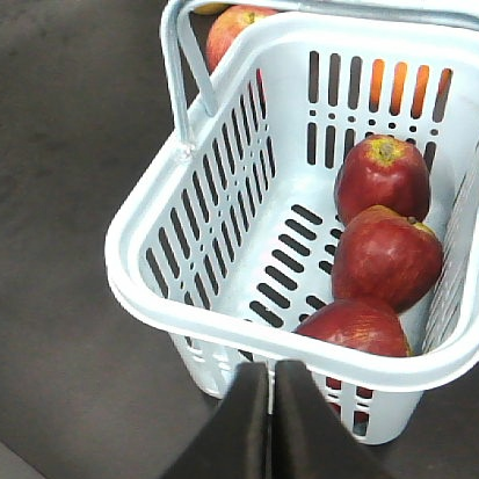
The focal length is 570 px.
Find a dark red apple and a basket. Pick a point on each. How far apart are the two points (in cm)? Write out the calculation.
Dark red apple: pixel (383, 171), depth ≈ 41.1 cm
Basket: pixel (226, 231), depth ≈ 42.1 cm
Offset in the image plane ≈ 12.1 cm
Depth offset = 42.1 - 41.1 = 1.0 cm
Straight-line distance = √(offset in the image plane² + depth offset²) = √(12.1² + 1.0²) = 12.1 cm
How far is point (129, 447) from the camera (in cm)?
38.6
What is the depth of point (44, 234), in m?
0.51
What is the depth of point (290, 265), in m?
0.47
